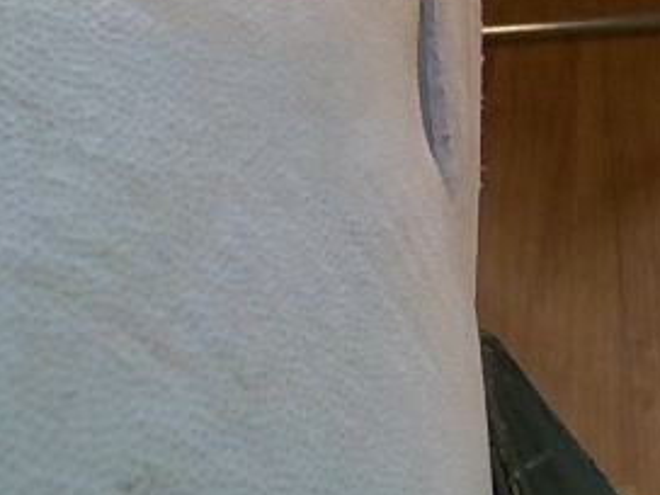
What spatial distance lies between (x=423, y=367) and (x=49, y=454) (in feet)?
0.087

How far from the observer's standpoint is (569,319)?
21.44 inches

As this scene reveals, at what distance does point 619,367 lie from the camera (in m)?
0.526

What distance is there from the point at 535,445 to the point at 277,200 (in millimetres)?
30

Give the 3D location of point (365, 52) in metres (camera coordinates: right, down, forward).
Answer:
(0.003, -0.014, 0.069)

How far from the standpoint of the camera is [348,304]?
65mm

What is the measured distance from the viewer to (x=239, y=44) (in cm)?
6.3

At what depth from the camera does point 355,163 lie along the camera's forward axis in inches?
2.62

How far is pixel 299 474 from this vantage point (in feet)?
0.203

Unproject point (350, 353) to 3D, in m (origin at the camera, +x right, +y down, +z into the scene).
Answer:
(0.001, 0.007, 0.065)

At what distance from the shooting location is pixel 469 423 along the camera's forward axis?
77 mm

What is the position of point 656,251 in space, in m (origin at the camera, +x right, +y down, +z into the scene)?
(0.187, 0.002, 0.548)

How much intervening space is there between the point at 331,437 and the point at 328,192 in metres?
0.016

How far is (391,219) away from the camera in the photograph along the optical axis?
2.70 inches

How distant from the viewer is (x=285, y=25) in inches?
2.54

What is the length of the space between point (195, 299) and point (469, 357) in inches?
1.04

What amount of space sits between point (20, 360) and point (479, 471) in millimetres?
34
